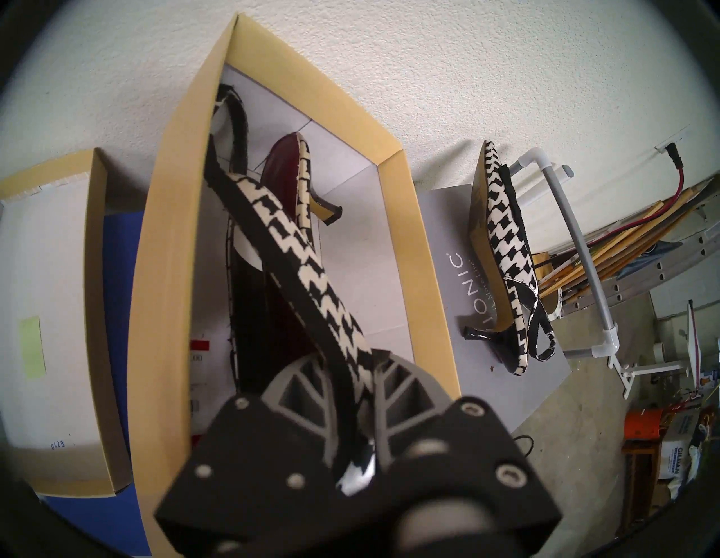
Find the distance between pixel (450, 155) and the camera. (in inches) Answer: It's 14.6 in away.
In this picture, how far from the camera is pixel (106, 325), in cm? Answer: Looks like 18.7 cm.
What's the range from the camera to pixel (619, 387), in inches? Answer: I'd say 79.7 in.
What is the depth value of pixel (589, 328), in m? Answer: Looks like 2.026 m.
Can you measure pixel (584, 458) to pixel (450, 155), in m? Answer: 2.529 m
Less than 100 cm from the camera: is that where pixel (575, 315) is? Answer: No
